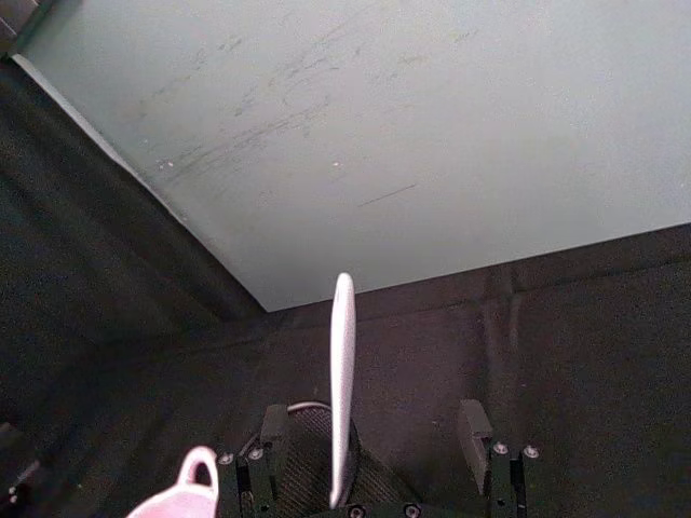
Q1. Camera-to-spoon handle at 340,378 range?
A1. 0.192 metres.

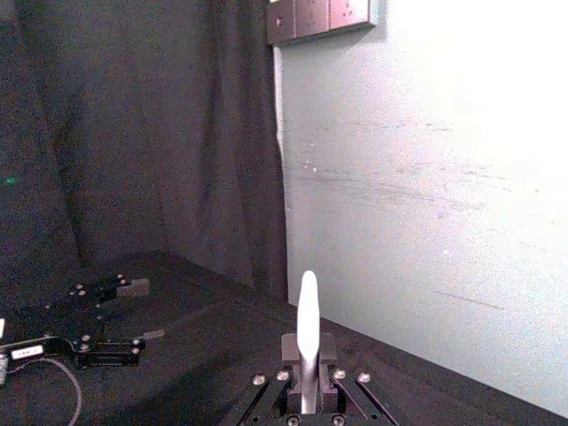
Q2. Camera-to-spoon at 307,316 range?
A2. 0.153 metres.

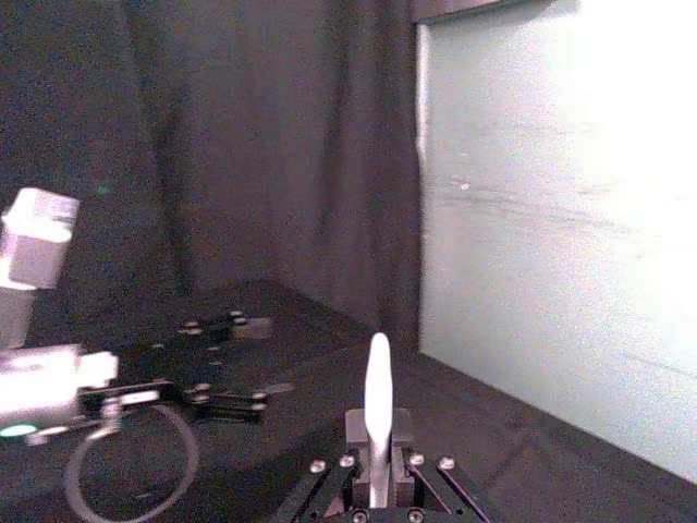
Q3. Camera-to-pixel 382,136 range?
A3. 0.840 metres.

